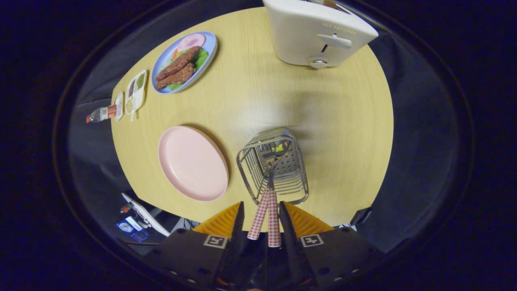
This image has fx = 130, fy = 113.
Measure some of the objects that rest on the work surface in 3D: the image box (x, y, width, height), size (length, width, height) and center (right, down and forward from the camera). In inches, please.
pink oval plate: [158, 126, 70, 76]; [8.6, 7.9, 0.6]; [-6.7, 2.2, 10.9] in

